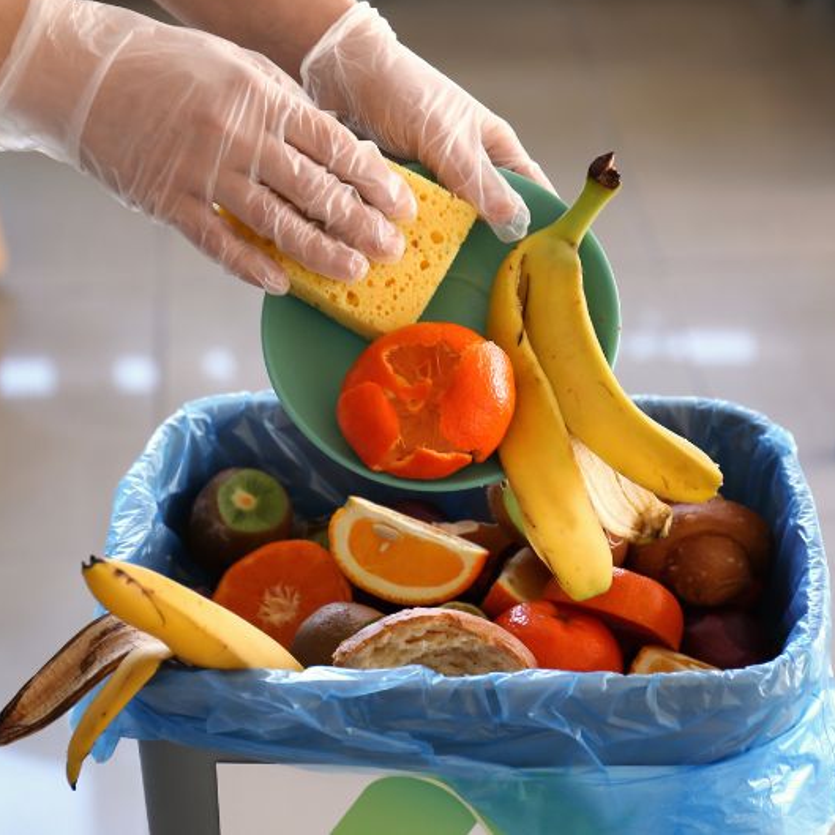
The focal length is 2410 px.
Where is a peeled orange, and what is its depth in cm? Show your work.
Position in the image: (426, 401)
Opposite edges: (338, 426), (512, 374)
Size in pixels = √((512 - 338)² + (426 - 374)²) = 182 px
Physical size ≈ 9.3 cm
Depth = focal length × physical size / size in pixels = 2410 × 9.3 / 182 = 123.1 cm
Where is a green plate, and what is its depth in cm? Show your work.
Position in the image: (455, 302)
Opposite edges: (281, 403), (600, 248)
Size in pixels = √((600 - 281)² + (403 - 248)²) = 355 px
Physical size ≈ 18.9 cm
Depth = focal length × physical size / size in pixels = 2410 × 18.9 / 355 = 128.3 cm
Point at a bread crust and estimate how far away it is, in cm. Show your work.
Position in the image: (436, 644)
Opposite edges: (343, 643), (532, 654)
Size in pixels = √((532 - 343)² + (654 - 643)²) = 189 px
Physical size ≈ 9.8 cm
Depth = focal length × physical size / size in pixels = 2410 × 9.8 / 189 = 125.0 cm
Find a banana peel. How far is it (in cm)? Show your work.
Position in the image: (591, 365)
Opposite edges: (546, 229), (657, 494)
Size in pixels = √((657 - 546)² + (494 - 229)²) = 287 px
Physical size ≈ 15.1 cm
Depth = focal length × physical size / size in pixels = 2410 × 15.1 / 287 = 126.8 cm
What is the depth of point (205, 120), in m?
1.220
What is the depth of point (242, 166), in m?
1.231
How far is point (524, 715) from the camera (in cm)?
117.4
